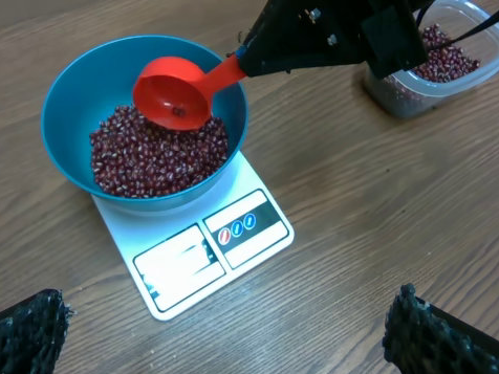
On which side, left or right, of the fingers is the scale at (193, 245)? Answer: Left, that's it.
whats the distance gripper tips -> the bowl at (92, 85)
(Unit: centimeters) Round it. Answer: Approximately 29 centimeters.
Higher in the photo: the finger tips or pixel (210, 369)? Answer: The finger tips are higher in the photo.
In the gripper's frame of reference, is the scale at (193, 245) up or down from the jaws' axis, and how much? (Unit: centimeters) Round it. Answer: Go 11 centimeters down.
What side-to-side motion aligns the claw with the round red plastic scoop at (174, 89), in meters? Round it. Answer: 0.05 meters left, roughly.
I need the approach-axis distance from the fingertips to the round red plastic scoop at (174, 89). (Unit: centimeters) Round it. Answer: Estimated 20 centimeters.
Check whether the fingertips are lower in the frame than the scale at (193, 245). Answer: Yes.
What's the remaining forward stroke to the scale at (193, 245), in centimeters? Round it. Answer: The scale at (193, 245): 19 centimeters.
